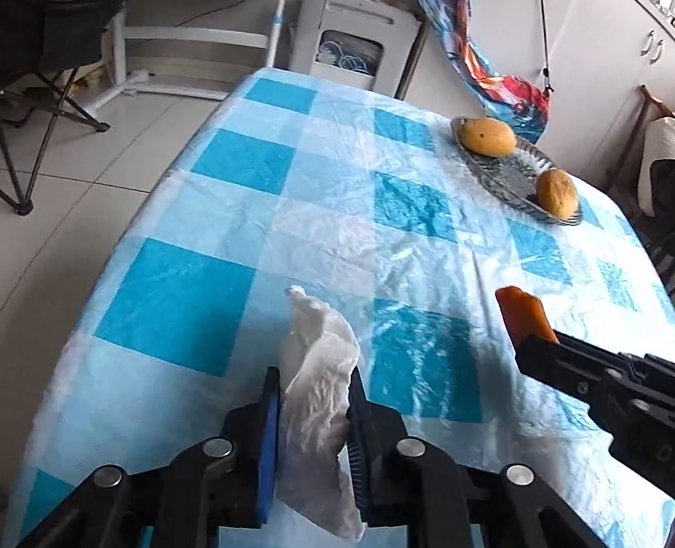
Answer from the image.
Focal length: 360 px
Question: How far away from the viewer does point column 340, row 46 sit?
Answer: 96.4 cm.

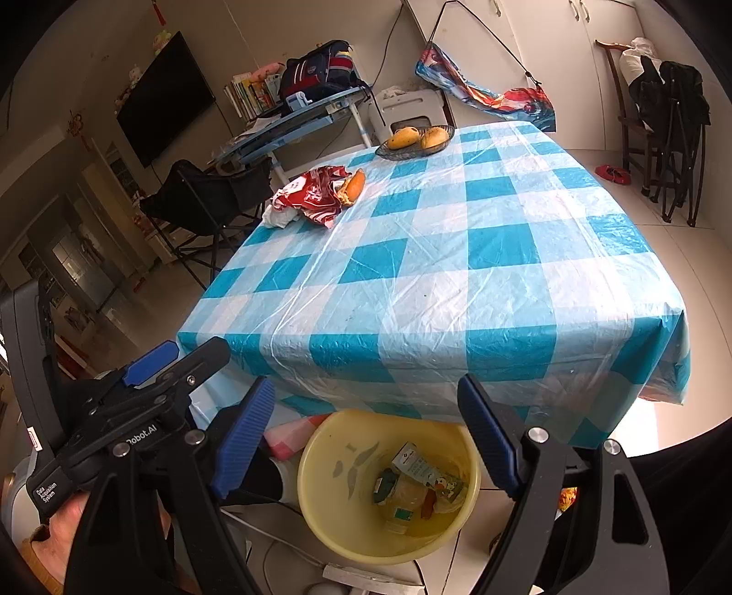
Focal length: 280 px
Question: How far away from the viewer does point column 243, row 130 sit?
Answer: 148.5 cm.

